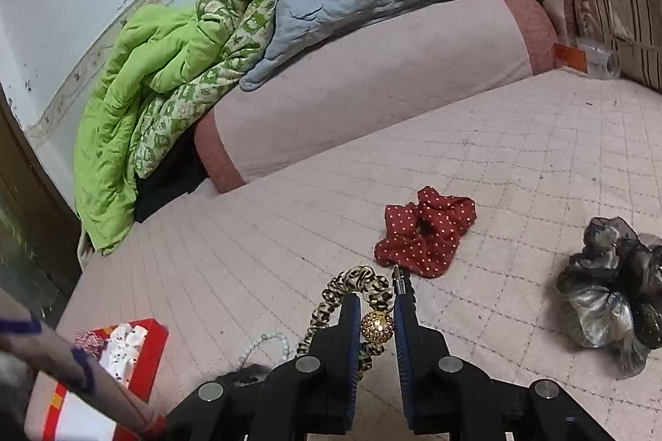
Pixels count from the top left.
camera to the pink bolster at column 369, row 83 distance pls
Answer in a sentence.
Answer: The pink bolster at column 369, row 83 has a depth from the camera of 53.2 centimetres.
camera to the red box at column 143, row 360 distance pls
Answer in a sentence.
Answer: The red box at column 143, row 360 has a depth from the camera of 26.4 centimetres.
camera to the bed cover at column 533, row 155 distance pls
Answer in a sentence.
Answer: The bed cover at column 533, row 155 has a depth from the camera of 33.0 centimetres.
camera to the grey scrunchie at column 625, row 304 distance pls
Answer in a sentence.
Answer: The grey scrunchie at column 625, row 304 has a depth from the camera of 13.9 centimetres.
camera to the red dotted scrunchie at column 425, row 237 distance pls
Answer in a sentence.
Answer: The red dotted scrunchie at column 425, row 237 has a depth from the camera of 26.9 centimetres.
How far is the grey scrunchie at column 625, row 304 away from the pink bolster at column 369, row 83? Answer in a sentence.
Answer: The grey scrunchie at column 625, row 304 and the pink bolster at column 369, row 83 are 51.9 centimetres apart.
